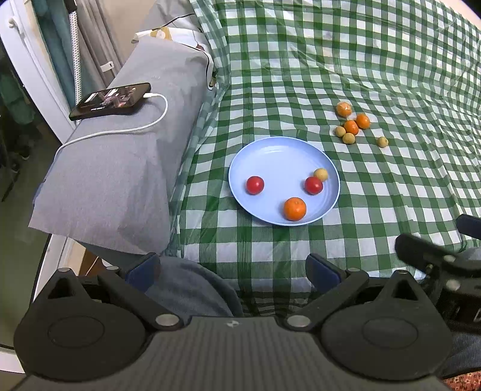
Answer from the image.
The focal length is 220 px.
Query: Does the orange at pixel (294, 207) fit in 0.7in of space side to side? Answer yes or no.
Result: No.
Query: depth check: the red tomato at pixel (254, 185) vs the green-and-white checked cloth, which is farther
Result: green-and-white checked cloth
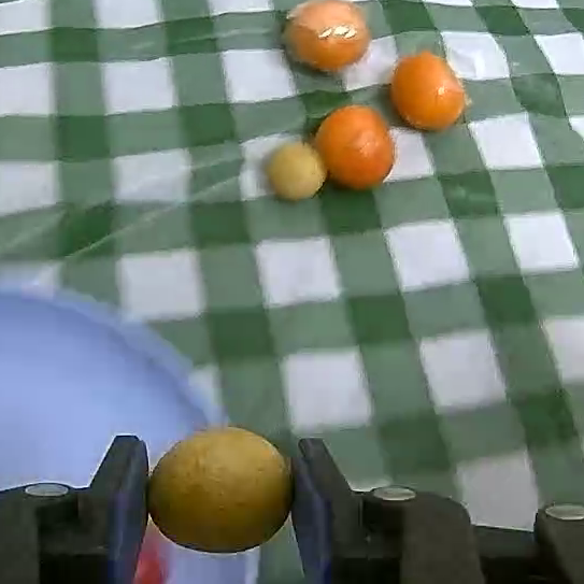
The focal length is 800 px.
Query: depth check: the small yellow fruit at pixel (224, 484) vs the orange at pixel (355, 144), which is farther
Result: orange
